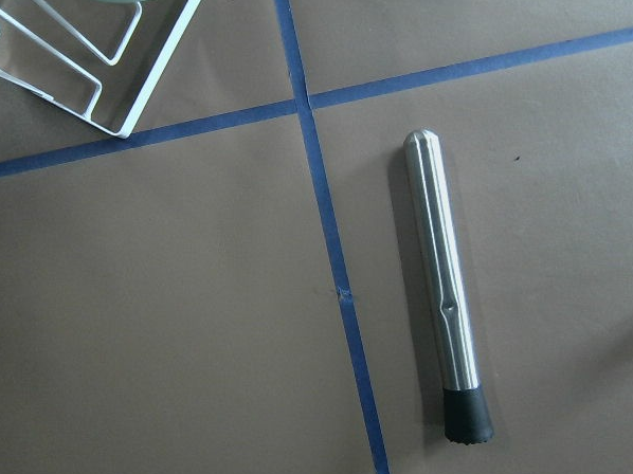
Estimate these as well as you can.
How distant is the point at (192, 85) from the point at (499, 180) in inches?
8.7 inches.
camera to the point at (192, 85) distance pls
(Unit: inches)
13.2 inches.
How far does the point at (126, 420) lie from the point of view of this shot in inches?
13.5 inches.
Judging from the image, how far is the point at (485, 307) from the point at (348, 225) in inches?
4.4 inches.
